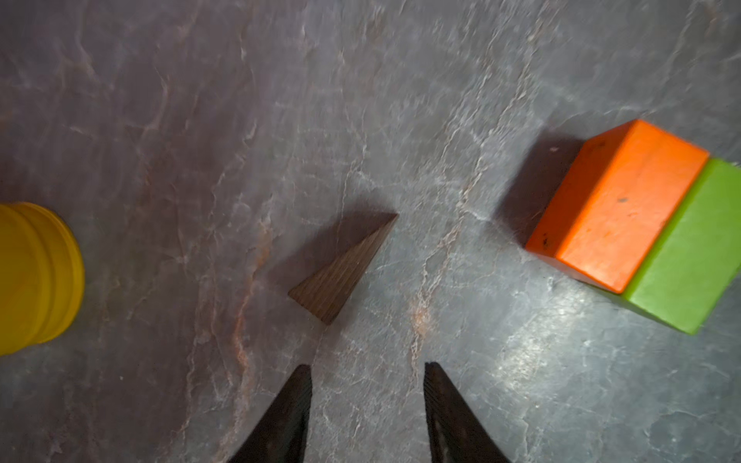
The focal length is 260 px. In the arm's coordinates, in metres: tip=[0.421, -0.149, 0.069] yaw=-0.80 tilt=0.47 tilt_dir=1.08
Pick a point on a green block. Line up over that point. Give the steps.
Green block: pixel (672, 293)
Spot straight below the gripper: (382, 321)
Error right in the image ≈ 0.118 m
Error up in the image ≈ 0.026 m
Image right, in the arm's axes = (cos(yaw), sin(yaw)) = (cos(-0.80), sin(-0.80)) = (0.697, -0.717)
Image up, in the arm's axes = (-sin(yaw), cos(yaw)) = (0.717, 0.697)
Move = error right × image right + error up × image up = 0.118 × (0.697, -0.717) + 0.026 × (0.717, 0.697) = (0.101, -0.066) m
New position = tip + move = (0.421, -0.149) + (0.101, -0.066) = (0.522, -0.215) m
Length of the move = √(0.101² + (-0.066)²) = 0.121 m
Lined up to begin with (within 0.02 m)? 0.121 ≥ 0.02, so no
